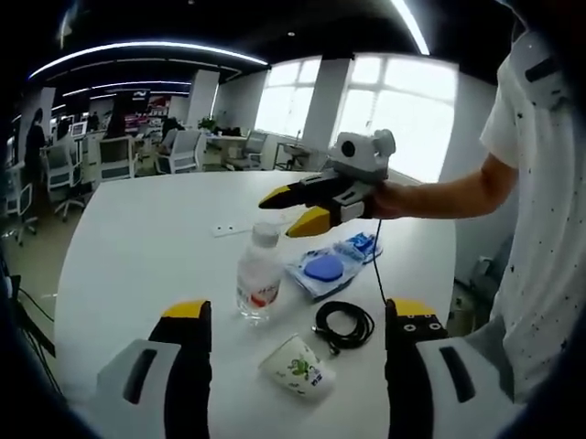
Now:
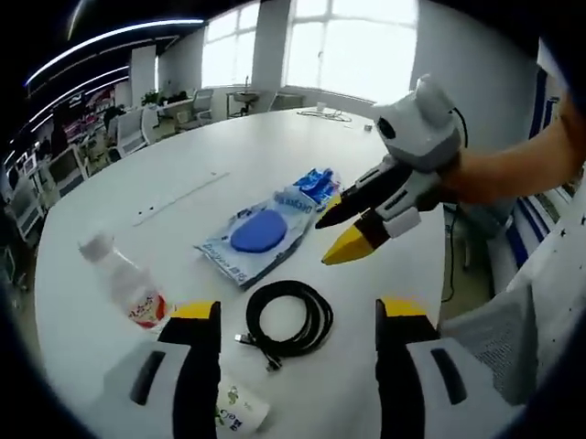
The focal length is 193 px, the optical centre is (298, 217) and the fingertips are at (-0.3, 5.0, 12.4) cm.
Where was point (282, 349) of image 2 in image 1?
[340, 342]
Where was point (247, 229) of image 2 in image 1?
[316, 264]
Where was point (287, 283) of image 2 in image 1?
[344, 303]
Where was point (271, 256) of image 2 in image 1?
[333, 285]
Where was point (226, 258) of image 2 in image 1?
[302, 279]
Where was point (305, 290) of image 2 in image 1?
[357, 309]
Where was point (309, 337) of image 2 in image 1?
[358, 336]
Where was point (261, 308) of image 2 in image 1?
[328, 314]
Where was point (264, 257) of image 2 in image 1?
[328, 284]
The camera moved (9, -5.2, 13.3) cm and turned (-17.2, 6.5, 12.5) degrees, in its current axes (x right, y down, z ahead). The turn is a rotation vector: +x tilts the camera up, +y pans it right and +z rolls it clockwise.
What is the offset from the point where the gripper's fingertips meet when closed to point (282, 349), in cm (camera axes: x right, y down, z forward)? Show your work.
In image 1: (340, 342)
Lens distortion: noticeable, but triangulation still works here
Corrected for the turn = (340, 342) rotated by (17.2, -6.5, -12.5) degrees = (330, 262)
Disparity in y = 262 - 349 = -87 px
Pixels from centre = 262 - 217 = 45 px
Depth = (focal length * move down - pixels from centre * move ahead) / disparity = (193 * (-5.2) - 45 * 13.3) / (-87) = (-1003.6 - 598.5) / (-87) = -1602.1 / (-87) = 18.4 cm
Right of the camera: about -1.8 cm
Down from the camera: about 15.3 cm
Offset = (right, down, depth) - fingertips = (-1.8, 15.3, 18.4) - (-0.3, 5.0, 12.4) = (-1.5, 10.3, 6.0) cm
Between the fingers? no
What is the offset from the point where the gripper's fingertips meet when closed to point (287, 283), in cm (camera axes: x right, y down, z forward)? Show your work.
In image 1: (344, 303)
Lens distortion: too large to triangulate
Depth by eye: about 26.0 cm
Right of the camera: about -1.6 cm
Down from the camera: about 9.3 cm
Offset = (right, down, depth) - fingertips = (-1.6, 9.3, 26.0) - (-0.3, 5.0, 12.4) = (-1.3, 4.3, 13.6) cm
Between the fingers? no
